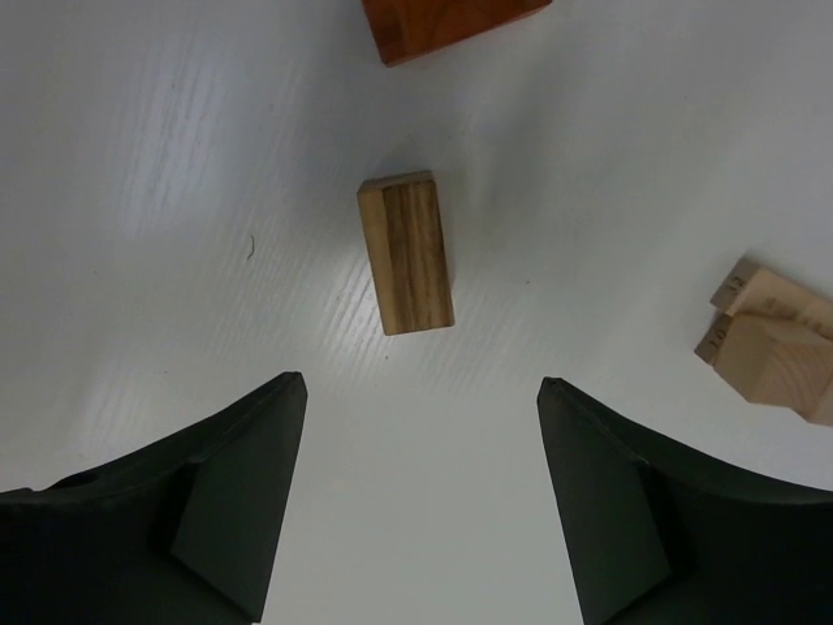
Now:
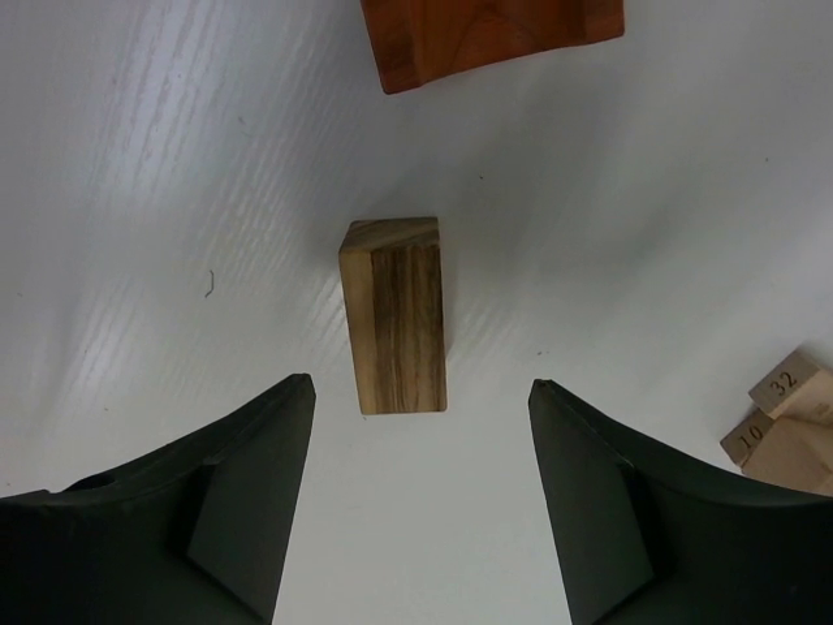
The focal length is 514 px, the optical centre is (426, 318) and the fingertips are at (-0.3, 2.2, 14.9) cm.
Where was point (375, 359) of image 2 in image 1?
[392, 284]
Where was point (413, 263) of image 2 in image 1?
[415, 195]
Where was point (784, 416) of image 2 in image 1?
[739, 312]
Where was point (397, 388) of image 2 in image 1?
[412, 308]
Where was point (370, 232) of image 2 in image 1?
[380, 181]
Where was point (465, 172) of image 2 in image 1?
[450, 130]
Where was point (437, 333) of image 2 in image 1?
[441, 257]
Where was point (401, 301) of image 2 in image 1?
[409, 229]
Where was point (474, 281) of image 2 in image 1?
[468, 221]
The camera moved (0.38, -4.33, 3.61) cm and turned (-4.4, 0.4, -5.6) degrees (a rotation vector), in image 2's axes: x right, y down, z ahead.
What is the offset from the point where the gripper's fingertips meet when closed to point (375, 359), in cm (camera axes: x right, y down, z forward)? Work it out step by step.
Same point in image 1: (392, 284)
Lens distortion: small
Corrected for the turn = (392, 284) rotated by (4.4, -0.4, 5.6) degrees = (394, 241)
Parallax in y = 241 - 359 = -118 px
Pixels from centre = 241 - 318 = -77 px
Depth = (focal length × move down - pixels from centre × move ahead) / parallax = (514 × (-4.33) - (-77) × 3.61) / (-118) = (-2225.62 - (-277.97)) / (-118) = -1947.65 / (-118) = 16.5 cm
Right of the camera = (x - centre x) × depth / focal length = (375 - 426) × 16.5 / 514 = -1.6 cm
Down from the camera = (y - centre y) × depth / focal length = (359 - 318) × 16.5 / 514 = 1.3 cm
Offset = (right, down, depth) - fingertips = (-1.6, 1.3, 16.5) - (-0.3, 2.2, 14.9) = (-1.3, -0.9, 1.6) cm
Between the fingers? no
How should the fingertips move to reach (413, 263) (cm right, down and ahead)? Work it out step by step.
Same point in image 1: (415, 195)
Lens distortion: small
Corrected for the turn = (415, 195) rotated by (4.4, -0.4, 5.6) degrees = (425, 152)
Parallax in y = 152 - 263 = -111 px
Pixels from centre = 152 - 318 = -166 px
Depth = (focal length × move down - pixels from centre × move ahead) / parallax = (514 × (-4.33) - (-166) × 3.61) / (-111) = (-2225.62 - (-599.26)) / (-111) = -1626.36 / (-111) = 14.7 cm
Right of the camera = (x - centre x) × depth / focal length = (413 - 426) × 14.7 / 514 = -0.4 cm
Down from the camera = (y - centre y) × depth / focal length = (263 - 318) × 14.7 / 514 = -1.6 cm
Offset = (right, down, depth) - fingertips = (-0.4, -1.6, 14.7) - (-0.3, 2.2, 14.9) = (-0.1, -3.8, -0.2) cm
Between the fingers? no
